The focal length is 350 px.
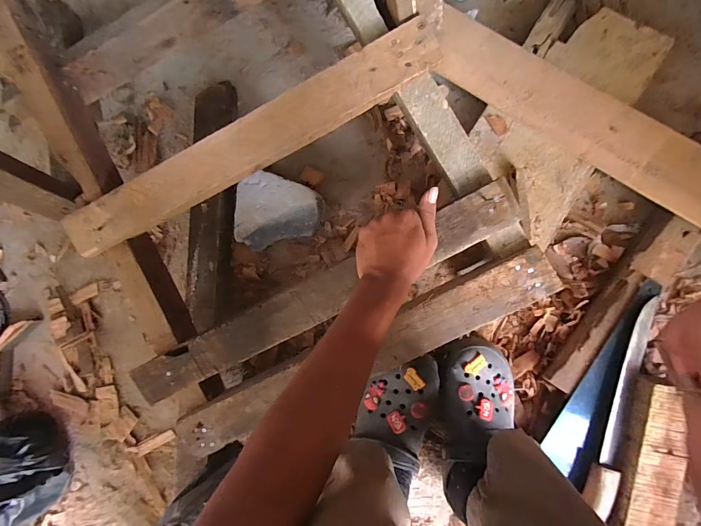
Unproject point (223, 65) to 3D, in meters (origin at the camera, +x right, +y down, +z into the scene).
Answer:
(-0.233, -0.362, 0.644)

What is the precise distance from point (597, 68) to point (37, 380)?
1108 mm

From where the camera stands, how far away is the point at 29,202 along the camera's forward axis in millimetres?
442

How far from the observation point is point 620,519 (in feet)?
1.508

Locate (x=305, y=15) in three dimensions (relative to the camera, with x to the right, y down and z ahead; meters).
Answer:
(-0.082, -0.447, 0.633)

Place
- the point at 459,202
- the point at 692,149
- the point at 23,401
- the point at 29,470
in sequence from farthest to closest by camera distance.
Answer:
the point at 23,401 > the point at 29,470 > the point at 692,149 > the point at 459,202

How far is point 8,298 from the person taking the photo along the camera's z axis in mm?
676

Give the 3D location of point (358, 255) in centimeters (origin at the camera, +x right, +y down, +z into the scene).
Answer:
(0.9, -0.9, 42.8)

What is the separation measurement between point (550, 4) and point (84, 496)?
3.798ft

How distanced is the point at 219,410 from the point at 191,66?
0.632 meters

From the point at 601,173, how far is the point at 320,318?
47.2 cm

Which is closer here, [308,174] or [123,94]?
[308,174]

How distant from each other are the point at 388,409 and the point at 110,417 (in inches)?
20.27

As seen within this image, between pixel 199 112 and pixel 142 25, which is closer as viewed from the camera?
pixel 142 25

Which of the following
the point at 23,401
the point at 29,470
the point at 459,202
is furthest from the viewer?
the point at 23,401

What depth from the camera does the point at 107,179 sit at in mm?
489

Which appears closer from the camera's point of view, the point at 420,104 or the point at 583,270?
the point at 420,104

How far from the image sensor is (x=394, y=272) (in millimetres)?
397

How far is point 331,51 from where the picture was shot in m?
0.623

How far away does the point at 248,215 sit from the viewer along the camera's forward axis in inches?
21.84

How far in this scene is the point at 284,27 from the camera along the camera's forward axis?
0.646 meters

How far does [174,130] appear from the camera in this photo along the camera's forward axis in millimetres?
665

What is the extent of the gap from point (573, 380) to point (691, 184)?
1.045 feet
